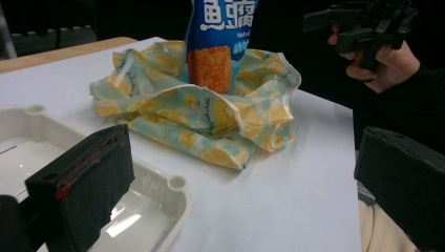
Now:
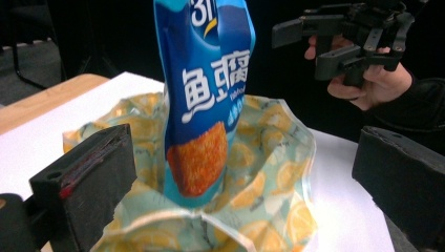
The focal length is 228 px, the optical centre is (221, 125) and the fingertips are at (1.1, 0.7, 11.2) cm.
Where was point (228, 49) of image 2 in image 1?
out of view
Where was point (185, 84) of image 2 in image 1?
[204, 3]
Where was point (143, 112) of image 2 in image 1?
[170, 52]
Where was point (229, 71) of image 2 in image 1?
[238, 15]
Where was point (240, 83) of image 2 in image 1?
[246, 27]
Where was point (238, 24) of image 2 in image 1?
out of view
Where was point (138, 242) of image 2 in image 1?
[159, 114]
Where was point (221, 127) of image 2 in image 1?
[228, 51]
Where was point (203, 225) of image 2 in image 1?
[206, 103]
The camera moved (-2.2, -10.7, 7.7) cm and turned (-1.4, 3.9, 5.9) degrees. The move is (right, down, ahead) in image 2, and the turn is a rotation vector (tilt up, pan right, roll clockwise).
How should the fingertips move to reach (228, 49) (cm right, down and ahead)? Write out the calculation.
Match in image 1: out of view, so can't triangulate
Depth ≈ 22.7 cm
Right of the camera = (x - centre x) * depth / focal length = (228 - 221) * 22.7 / 228 = 0.7 cm
Down from the camera = (y - centre y) * depth / focal length = (49 - 125) * 22.7 / 228 = -7.6 cm
Offset = (right, down, depth) - fingertips = (0.7, -7.6, 22.7) - (1.1, 0.7, 11.2) = (-0.4, -8.3, 11.5) cm
Between the fingers? no
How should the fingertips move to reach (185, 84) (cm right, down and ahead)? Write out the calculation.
Match in image 1: (204, 3)
Lens distortion: small
Corrected for the turn = (204, 3) rotated by (1.4, -3.9, -5.9) degrees = (175, -2)
Disparity in y = -2 - 84 = -86 px
Pixels from centre = -2 - 125 = -127 px
Depth = (focal length * move down - pixels from centre * move ahead) / disparity = (228 * (-10.7) - (-127) * 7.7) / (-86) = (-2439.6 - (-977.9)) / (-86) = -1461.7 / (-86) = 17.0 cm
Right of the camera = (x - centre x) * depth / focal length = (185 - 221) * 17.0 / 228 = -2.7 cm
Down from the camera = (y - centre y) * depth / focal length = (84 - 125) * 17.0 / 228 = -3.1 cm
Offset = (right, down, depth) - fingertips = (-2.7, -3.1, 17.0) - (1.1, 0.7, 11.2) = (-3.8, -3.8, 5.8) cm
Between the fingers? no
